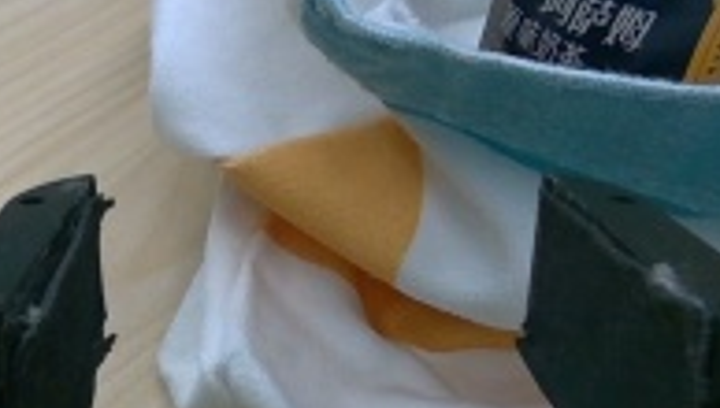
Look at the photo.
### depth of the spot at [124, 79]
250mm

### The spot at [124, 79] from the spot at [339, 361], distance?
128mm

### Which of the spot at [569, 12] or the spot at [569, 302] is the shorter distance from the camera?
the spot at [569, 302]

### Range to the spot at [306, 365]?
166mm

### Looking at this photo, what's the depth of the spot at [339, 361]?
172mm

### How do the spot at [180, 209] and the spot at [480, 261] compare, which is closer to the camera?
the spot at [480, 261]

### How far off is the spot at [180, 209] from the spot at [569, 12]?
115mm

